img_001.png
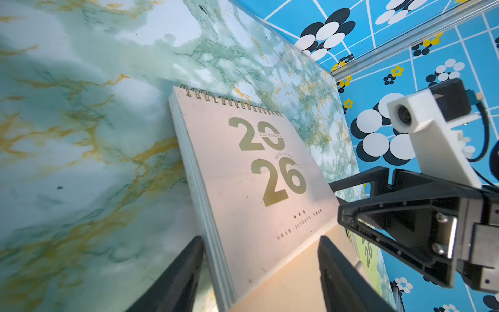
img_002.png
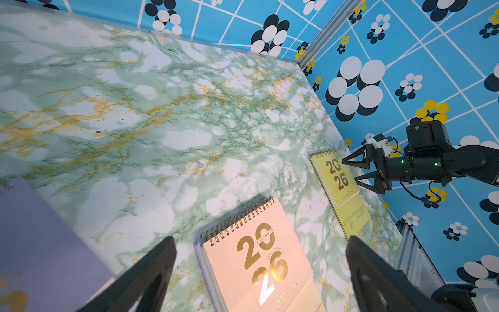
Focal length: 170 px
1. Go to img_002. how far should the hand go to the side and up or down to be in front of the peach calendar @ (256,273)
0.1 inches to the left and 7.1 inches down, then it's aligned.
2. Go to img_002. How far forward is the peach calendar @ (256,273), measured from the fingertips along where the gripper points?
Around 3.4 inches forward.
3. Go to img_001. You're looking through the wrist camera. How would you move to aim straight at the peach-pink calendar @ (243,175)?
You'd go 0.4 inches to the left and 0.4 inches up.
